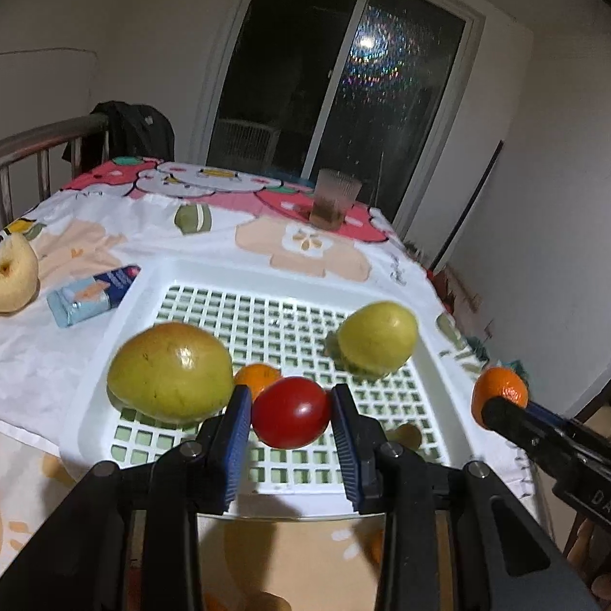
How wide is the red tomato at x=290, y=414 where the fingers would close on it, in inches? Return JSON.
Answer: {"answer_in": 1.3}
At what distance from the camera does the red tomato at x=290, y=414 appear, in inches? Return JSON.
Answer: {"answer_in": 4.3}
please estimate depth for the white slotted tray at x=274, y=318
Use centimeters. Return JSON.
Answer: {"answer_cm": 30.4}
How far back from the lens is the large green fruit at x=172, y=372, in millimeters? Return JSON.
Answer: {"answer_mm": 159}
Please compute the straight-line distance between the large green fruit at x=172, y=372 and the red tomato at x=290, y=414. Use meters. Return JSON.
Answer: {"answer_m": 0.083}
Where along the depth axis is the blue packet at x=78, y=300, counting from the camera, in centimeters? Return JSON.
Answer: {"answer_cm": 23.2}
